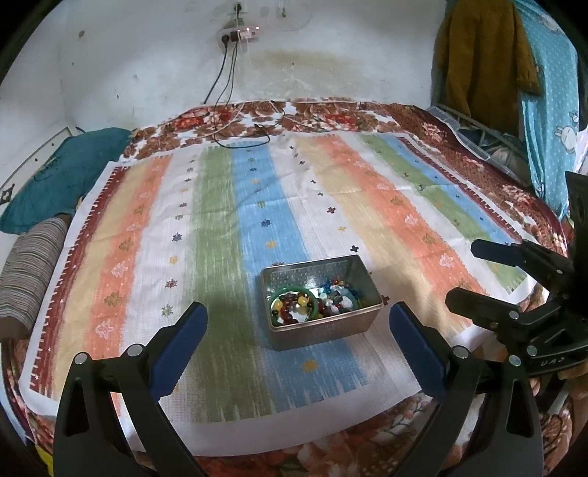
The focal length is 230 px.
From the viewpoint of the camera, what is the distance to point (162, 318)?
0.286 metres

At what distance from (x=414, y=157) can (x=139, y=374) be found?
962mm

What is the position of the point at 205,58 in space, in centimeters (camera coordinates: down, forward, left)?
(-82.0, 69.3, 41.0)

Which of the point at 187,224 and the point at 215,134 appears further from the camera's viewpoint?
the point at 215,134

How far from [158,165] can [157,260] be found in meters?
0.447

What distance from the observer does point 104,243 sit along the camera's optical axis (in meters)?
0.385

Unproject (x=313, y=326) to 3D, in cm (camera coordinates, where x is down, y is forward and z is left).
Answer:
(9.6, 24.3, -1.7)

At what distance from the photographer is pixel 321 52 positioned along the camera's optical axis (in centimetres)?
79.9

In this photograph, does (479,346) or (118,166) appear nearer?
(479,346)

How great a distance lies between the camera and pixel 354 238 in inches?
16.83

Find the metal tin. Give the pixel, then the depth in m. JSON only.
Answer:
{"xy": [323, 334], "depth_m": 0.264}

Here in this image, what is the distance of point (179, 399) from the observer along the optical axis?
0.204m

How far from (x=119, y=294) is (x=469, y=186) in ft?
3.482

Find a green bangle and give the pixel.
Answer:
(274, 295)

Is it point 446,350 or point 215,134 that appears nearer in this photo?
point 446,350

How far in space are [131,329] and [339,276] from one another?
1.121ft

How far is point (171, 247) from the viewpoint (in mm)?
392

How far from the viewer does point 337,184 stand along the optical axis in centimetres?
56.2

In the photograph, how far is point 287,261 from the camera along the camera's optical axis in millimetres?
387
